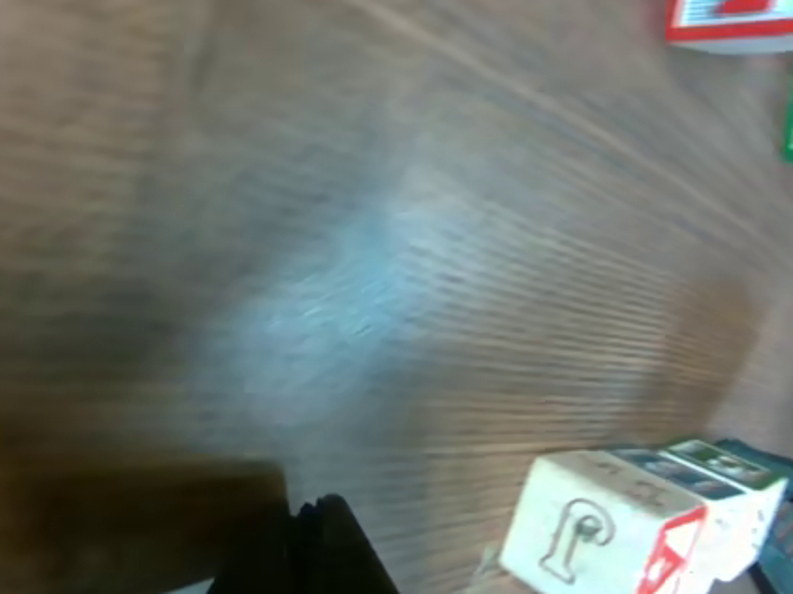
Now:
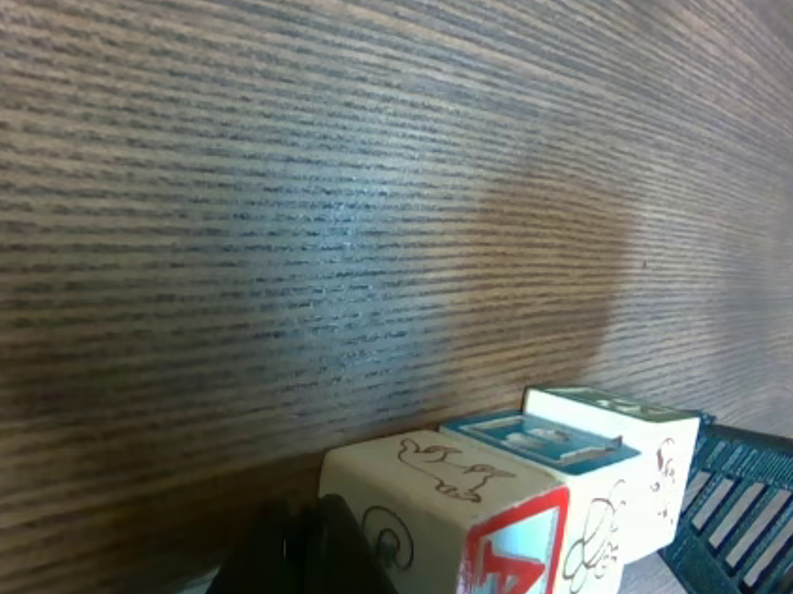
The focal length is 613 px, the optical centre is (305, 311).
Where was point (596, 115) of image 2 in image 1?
[746, 247]
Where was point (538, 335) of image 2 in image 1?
[676, 401]
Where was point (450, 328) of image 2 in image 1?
[637, 382]
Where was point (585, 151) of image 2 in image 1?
[733, 272]
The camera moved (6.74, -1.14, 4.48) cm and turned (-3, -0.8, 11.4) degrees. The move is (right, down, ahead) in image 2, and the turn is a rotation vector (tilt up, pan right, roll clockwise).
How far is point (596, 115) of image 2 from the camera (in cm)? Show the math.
In image 1: (746, 247)
Lens distortion: small
Without the rotation = (746, 247) rotated by (3, 0.8, -11.4) degrees = (739, 125)
Disparity in x = 739 − 596 = 143 px
Pixels from centre = 739 − 305 = 434 px
Depth = (focal length × move right − pixels from centre × move ahead) / disparity = (613 × 6.74 − 434 × 4.48) / 143 = (4131.62 − 1944.32) / 143 = 2187.3 / 143 = 15.3 cm
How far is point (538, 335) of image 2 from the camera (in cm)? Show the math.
In image 1: (676, 401)
Lens distortion: small
Without the rotation = (676, 401) rotated by (3, 0.8, -11.4) degrees = (694, 293)
Disparity in x = 694 − 538 = 156 px
Pixels from centre = 694 − 305 = 389 px
Depth = (focal length × move right − pixels from centre × move ahead) / disparity = (613 × 6.74 − 389 × 4.48) / 156 = (4131.62 − 1742.72) / 156 = 2388.9 / 156 = 15.3 cm
